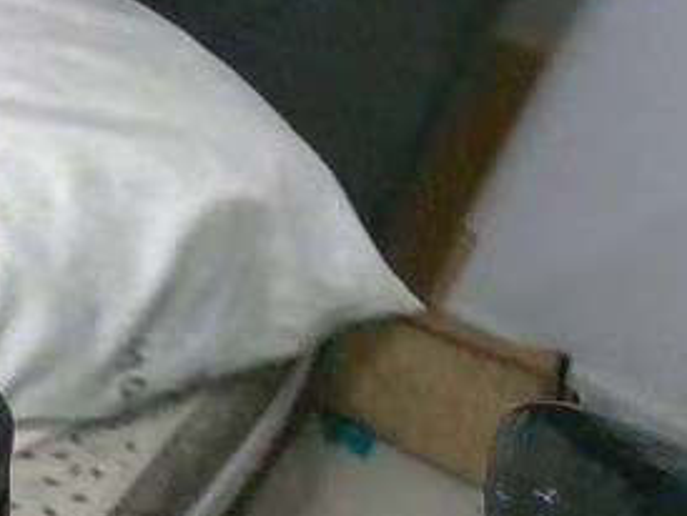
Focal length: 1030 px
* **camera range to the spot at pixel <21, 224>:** 49cm
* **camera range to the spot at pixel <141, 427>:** 58cm
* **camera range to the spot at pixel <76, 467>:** 54cm
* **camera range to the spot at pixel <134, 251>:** 52cm
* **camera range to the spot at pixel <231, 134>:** 58cm
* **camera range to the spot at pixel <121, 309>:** 52cm
